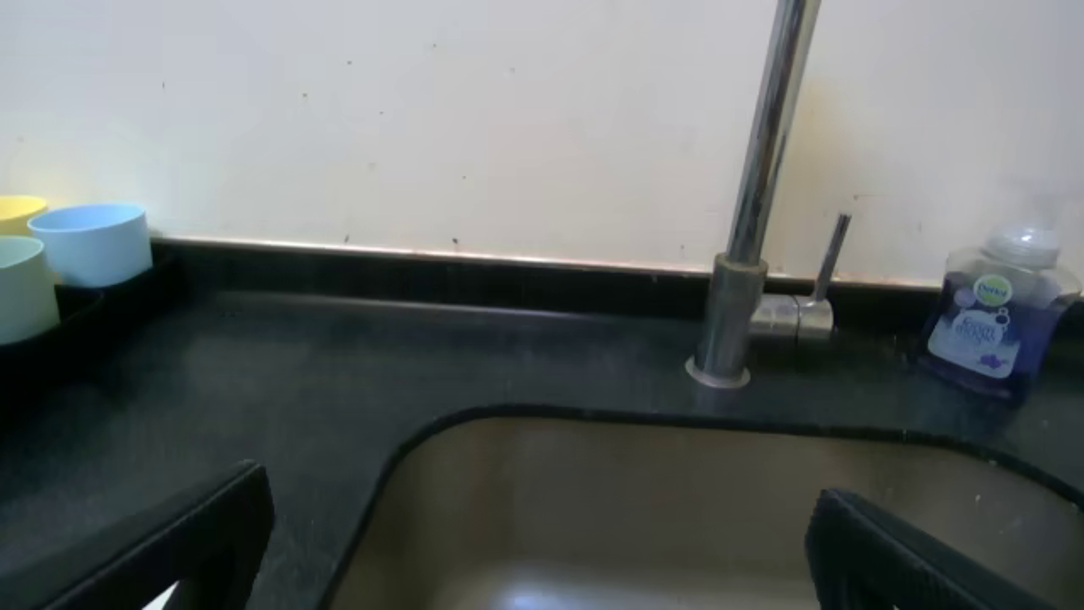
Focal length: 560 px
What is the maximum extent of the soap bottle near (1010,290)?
5.0 in.

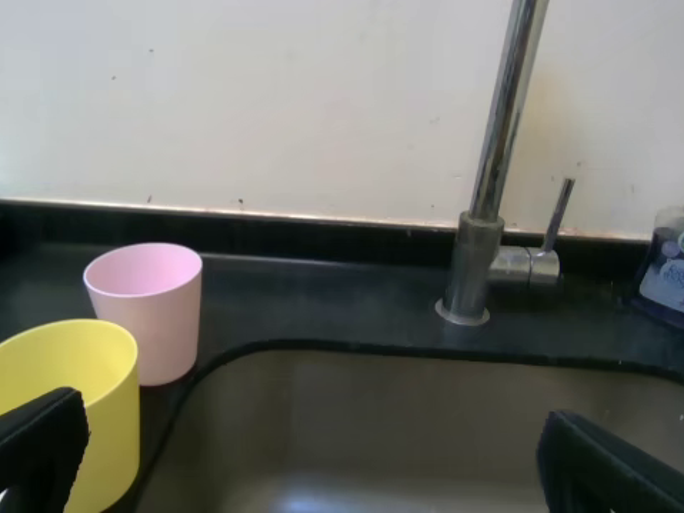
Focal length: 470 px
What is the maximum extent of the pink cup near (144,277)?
3.9 in.

